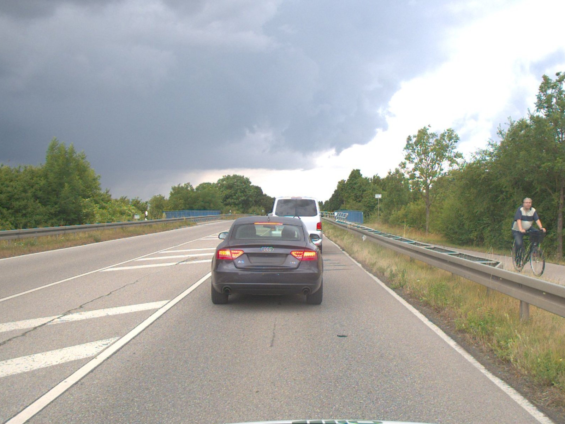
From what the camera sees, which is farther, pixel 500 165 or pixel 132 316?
pixel 500 165

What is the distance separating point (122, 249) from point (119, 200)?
25.9 m

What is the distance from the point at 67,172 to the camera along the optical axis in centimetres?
3308

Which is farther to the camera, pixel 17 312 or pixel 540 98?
pixel 540 98

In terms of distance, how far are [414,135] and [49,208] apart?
71.3 feet

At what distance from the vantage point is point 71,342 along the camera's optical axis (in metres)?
6.74

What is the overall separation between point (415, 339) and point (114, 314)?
4359 millimetres

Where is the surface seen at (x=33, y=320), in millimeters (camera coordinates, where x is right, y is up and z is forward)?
(-3449, -1428, 8066)

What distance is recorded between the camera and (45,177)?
33590 millimetres

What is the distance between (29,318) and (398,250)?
9.60 meters

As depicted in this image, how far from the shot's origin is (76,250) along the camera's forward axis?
853 inches

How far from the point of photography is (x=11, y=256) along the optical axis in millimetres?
18206

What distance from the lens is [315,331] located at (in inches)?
291

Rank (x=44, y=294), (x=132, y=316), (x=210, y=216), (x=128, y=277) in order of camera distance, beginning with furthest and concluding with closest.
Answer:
(x=210, y=216) → (x=128, y=277) → (x=44, y=294) → (x=132, y=316)

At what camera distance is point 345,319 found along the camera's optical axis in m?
8.11

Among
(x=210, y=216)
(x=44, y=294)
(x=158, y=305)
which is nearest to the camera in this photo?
(x=158, y=305)

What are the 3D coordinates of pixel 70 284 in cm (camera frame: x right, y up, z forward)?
(-426, -140, 1167)

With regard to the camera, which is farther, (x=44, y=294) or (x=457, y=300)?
(x=44, y=294)

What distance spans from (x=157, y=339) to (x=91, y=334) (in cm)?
84

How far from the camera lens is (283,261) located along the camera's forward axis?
28.0ft

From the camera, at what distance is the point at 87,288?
1115cm

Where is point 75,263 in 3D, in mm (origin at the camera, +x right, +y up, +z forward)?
(-5891, -1396, 16534)

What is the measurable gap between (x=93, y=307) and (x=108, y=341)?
8.03 ft
